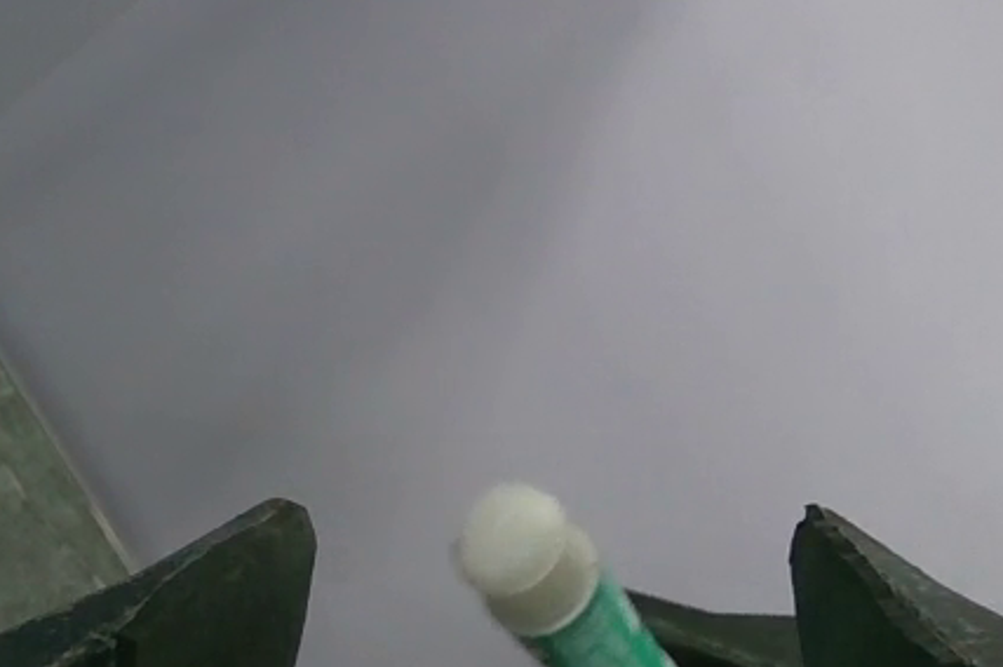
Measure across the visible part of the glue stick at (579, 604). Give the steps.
Real span ≈ 1.7 cm
Edge pixels: (527, 649), (609, 579)
Apparent span = √((609 - 527)² + (649 - 579)²) = 108 px
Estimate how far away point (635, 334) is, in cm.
83.1
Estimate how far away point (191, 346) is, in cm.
88.3
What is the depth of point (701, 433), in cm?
83.4
